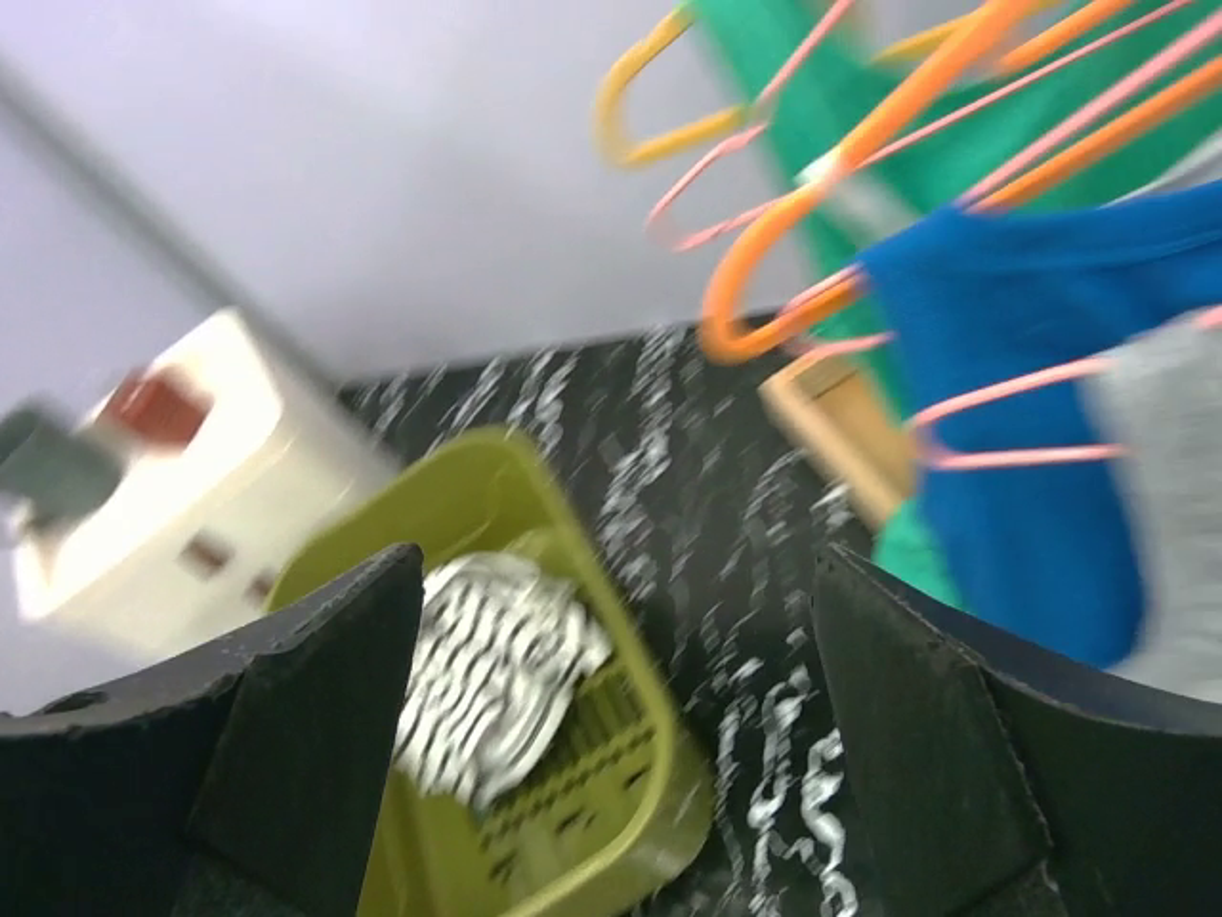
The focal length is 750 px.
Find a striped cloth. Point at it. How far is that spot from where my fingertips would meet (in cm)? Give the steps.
Where the fingertips would meet: pixel (609, 564), depth ≈ 14.9 cm
Striped cloth: pixel (506, 644), depth ≈ 61.9 cm
Forward = object depth - fingertip depth = 61.9 - 14.9 = 47.0 cm
Right of the fingertips ≈ -9.1 cm
Down from the fingertips ≈ 12.8 cm
Straight-line distance = sqrt(forward^2 + right^2 + down^2) = sqrt(47.0^2 + (-9.1)^2 + 12.8^2) = 49.6 cm
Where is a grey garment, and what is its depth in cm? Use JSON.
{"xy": [1156, 400], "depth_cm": 20.4}
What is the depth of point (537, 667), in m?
0.612
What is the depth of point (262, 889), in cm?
8.5
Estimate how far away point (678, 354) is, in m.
0.862
